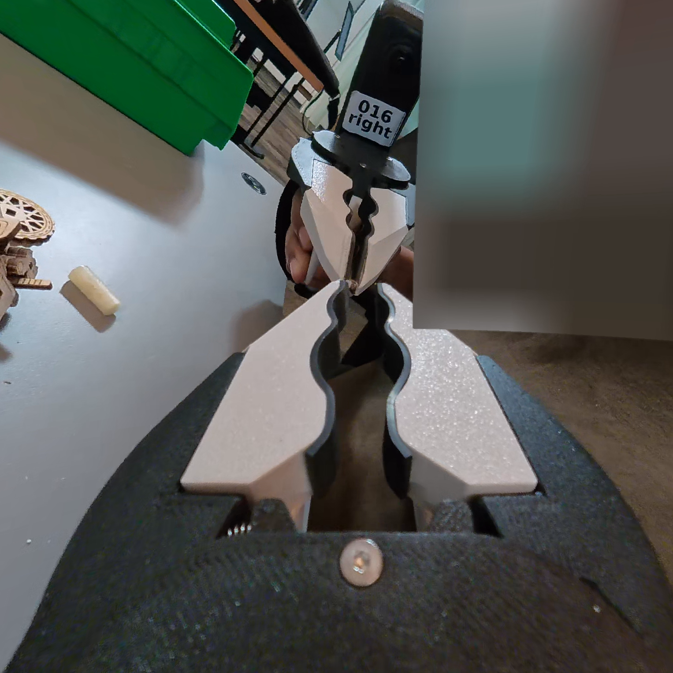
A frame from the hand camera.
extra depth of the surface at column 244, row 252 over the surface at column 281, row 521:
25.9 cm
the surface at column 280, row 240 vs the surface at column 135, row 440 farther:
The surface at column 280, row 240
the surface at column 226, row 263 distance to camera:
28.8 cm
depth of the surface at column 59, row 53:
27.8 cm
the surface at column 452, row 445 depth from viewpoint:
7.1 cm
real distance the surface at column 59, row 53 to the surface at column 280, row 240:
21.3 cm
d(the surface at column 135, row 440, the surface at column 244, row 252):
19.9 cm
